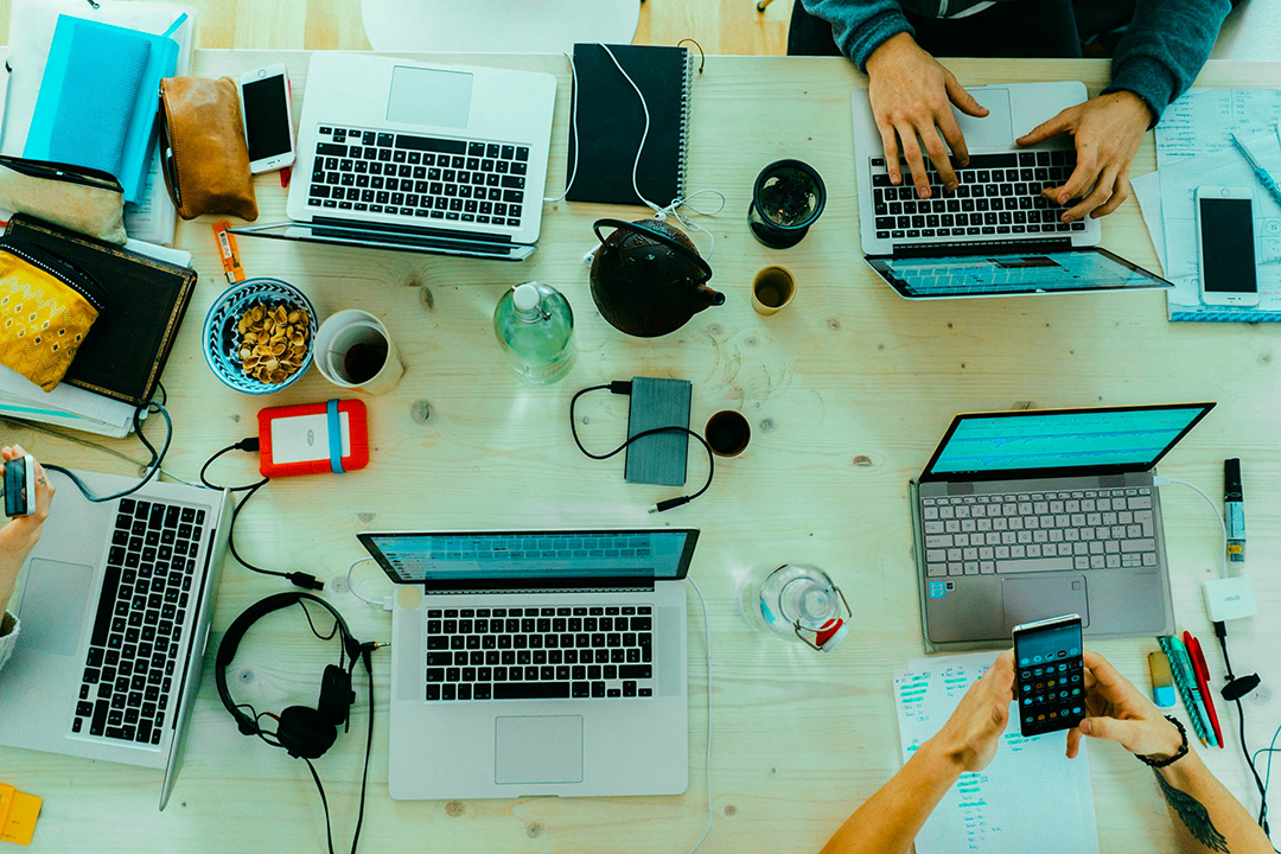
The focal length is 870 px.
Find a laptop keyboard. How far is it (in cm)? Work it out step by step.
Pixel: (139, 622)
Opposite edges: (113, 737), (164, 505)
Apparent span = √((164 − 113)² + (737 − 505)²) = 238 px
Physical span ≈ 27.7 cm
Distance from the camera = focal length × physical span ÷ apparent span = 870 × 27.7 ÷ 238 = 101.3 cm
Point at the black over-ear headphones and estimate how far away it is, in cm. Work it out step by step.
Pixel: (294, 719)
Opposite edges: (262, 599), (322, 756)
Apparent span = √((322 − 262)² + (756 − 599)²) = 168 px
Physical span ≈ 19.3 cm
Distance from the camera = focal length × physical span ÷ apparent span = 870 × 19.3 ÷ 168 = 99.9 cm
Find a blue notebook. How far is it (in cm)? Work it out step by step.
Pixel: (101, 99)
Opposite edges: (90, 166), (115, 27)
Apparent span = √((115 − 90)² + (166 − 27)²) = 141 px
Physical span ≈ 17.5 cm
Distance from the camera = focal length × physical span ÷ apparent span = 870 × 17.5 ÷ 141 = 108.0 cm
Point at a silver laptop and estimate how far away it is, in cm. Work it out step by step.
Pixel: (539, 662)
Opposite edges: (393, 662), (684, 662)
Apparent span = 684 − 393 = 291 px
Physical span ≈ 34.7 cm
Distance from the camera = focal length × physical span ÷ apparent span = 870 × 34.7 ÷ 291 = 103.7 cm
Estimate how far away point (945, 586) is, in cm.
106.5
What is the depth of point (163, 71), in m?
1.11
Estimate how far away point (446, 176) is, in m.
1.09
